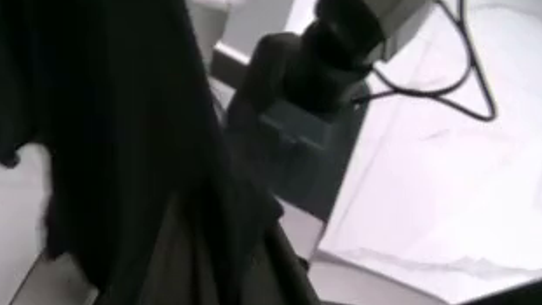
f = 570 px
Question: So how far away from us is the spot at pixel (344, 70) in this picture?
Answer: 62 cm from the camera.

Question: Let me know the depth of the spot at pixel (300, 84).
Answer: Depth: 65 cm.

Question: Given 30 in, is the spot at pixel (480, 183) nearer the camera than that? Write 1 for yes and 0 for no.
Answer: 0

